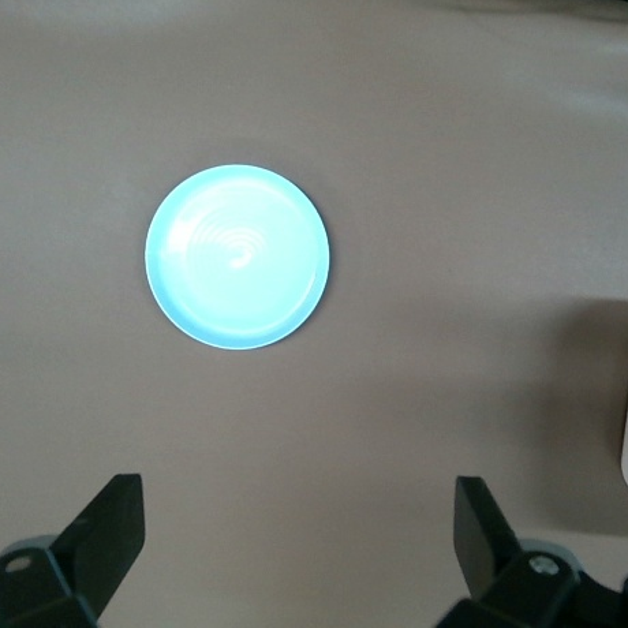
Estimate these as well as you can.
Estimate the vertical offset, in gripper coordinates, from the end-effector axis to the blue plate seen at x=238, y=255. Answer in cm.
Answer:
up: 8.0
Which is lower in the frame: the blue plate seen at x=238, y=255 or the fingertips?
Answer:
the fingertips
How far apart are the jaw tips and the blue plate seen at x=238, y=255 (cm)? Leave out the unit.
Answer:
40.6
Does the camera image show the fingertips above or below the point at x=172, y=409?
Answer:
below
